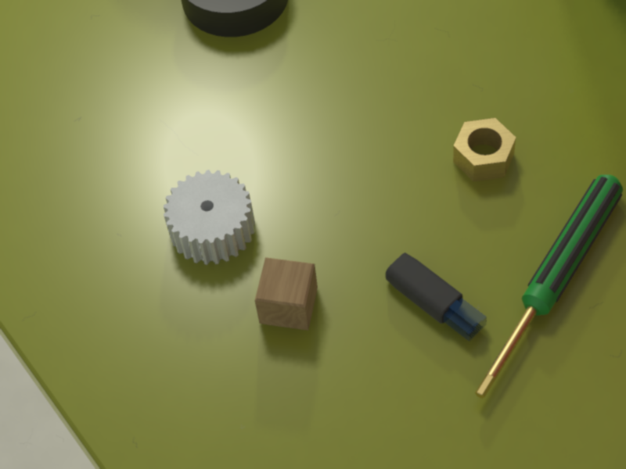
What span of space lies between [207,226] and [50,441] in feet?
2.538

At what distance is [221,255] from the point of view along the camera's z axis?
62.3cm

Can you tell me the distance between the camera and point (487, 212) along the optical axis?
630 millimetres

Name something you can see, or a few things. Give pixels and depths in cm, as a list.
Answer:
- nut (488,137): 64.5 cm
- cube (286,293): 58.7 cm

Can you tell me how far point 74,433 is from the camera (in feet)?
1.920

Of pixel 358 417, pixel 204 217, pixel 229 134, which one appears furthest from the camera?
pixel 229 134

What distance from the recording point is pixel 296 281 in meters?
0.590

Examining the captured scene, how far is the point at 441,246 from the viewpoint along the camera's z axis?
2.038 ft

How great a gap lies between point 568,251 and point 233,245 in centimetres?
15.1

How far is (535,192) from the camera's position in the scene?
2.079 ft

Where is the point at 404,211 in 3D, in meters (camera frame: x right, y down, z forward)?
(0.043, -0.011, 0.633)

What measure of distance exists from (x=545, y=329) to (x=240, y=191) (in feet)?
0.499

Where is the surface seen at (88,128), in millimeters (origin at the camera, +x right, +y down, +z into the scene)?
(-112, -53, 672)

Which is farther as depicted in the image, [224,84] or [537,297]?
[224,84]

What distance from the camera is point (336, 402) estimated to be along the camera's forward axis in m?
0.582

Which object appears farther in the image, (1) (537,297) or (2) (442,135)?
(2) (442,135)

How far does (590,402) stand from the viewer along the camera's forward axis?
0.574m

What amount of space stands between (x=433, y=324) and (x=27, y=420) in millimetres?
829
